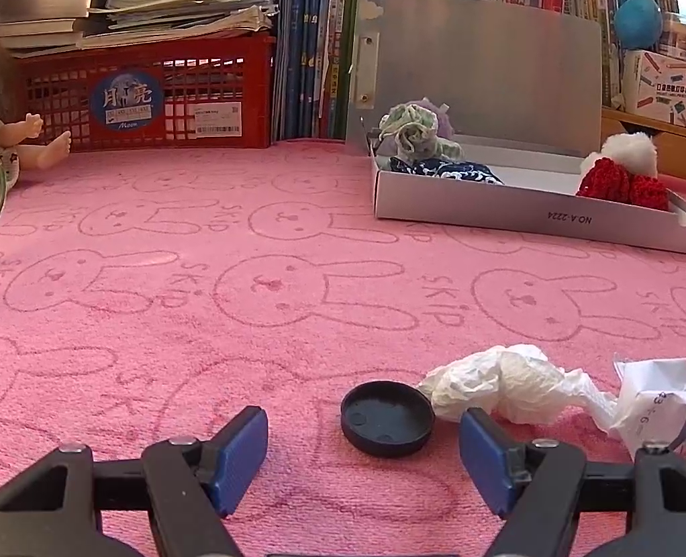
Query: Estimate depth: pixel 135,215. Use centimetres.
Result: ~35.7 cm.
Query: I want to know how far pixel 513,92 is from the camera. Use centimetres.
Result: ~56.1 cm.
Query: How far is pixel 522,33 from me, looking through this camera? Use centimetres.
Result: ~54.5 cm.
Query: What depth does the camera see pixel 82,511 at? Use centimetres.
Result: ~6.9 cm.
